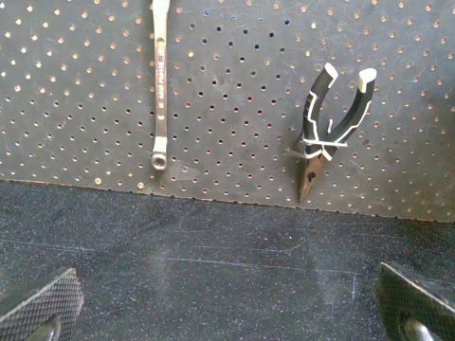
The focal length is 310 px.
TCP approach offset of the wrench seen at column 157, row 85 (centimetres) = 23.8
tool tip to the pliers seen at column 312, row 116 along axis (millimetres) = 229
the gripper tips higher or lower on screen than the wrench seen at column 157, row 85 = lower
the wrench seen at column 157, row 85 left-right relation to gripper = left
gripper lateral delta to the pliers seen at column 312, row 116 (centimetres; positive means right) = 7.5
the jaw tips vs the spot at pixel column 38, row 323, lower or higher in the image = higher
